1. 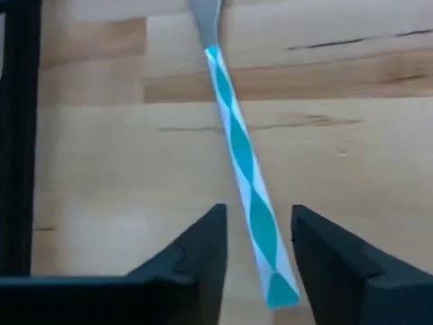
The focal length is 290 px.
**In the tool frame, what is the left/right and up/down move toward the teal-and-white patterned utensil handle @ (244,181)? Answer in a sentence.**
Getting the TCP in line with the teal-and-white patterned utensil handle @ (244,181) takes 0.5 centimetres left and 0.4 centimetres up.

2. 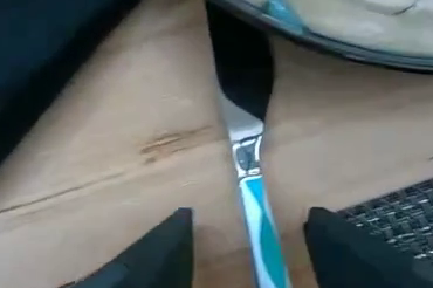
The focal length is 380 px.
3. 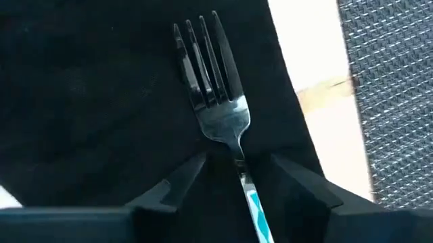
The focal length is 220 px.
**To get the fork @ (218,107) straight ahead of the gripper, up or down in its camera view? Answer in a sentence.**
Pointing the TCP at the fork @ (218,107) means moving it in the image up.

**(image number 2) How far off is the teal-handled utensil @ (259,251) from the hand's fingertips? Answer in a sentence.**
The gap between the jaw tips and the teal-handled utensil @ (259,251) is about 0.8 centimetres.

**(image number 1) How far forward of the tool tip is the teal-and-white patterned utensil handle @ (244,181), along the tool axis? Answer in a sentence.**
The approach-axis offset between the TCP and the teal-and-white patterned utensil handle @ (244,181) is 2.5 centimetres.

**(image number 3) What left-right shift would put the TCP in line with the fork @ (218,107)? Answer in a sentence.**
The lateral shift required before the jaws line up with the fork @ (218,107) is 1.0 centimetres left.

